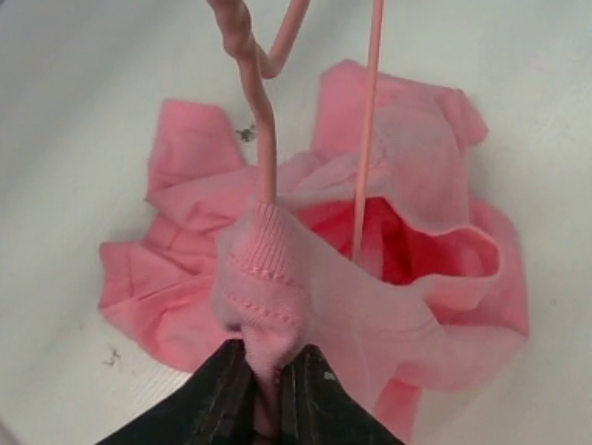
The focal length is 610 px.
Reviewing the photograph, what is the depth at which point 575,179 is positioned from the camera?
1.352 feet

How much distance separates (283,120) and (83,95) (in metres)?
0.17

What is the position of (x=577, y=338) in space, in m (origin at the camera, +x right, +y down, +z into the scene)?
(0.183, 0.075, 0.388)

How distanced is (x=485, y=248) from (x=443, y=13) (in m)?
0.21

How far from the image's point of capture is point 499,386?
391 mm

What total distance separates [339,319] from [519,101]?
0.33 metres

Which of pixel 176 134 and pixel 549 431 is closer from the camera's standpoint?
pixel 549 431

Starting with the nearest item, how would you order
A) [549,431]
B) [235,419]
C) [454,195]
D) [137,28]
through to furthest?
[235,419], [454,195], [549,431], [137,28]

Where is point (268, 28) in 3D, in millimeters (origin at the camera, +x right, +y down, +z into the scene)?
(-22, -148, 485)

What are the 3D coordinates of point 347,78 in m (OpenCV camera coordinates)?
(0.037, -0.102, 0.448)

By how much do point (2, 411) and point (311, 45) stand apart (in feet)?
1.21

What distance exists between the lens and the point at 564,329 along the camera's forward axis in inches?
15.40

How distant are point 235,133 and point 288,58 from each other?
0.07 metres

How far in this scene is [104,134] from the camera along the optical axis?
1.618ft

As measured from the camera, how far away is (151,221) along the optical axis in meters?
0.47

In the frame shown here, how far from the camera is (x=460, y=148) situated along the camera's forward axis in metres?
0.42

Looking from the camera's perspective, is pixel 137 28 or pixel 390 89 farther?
pixel 137 28

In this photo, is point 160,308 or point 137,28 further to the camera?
point 137,28

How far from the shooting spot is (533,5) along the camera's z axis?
1.463 ft

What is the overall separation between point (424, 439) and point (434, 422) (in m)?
0.01

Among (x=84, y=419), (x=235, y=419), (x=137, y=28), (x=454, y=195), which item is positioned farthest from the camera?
(x=137, y=28)

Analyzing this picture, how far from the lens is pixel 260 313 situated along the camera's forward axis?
124mm

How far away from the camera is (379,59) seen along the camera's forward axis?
18.12 inches
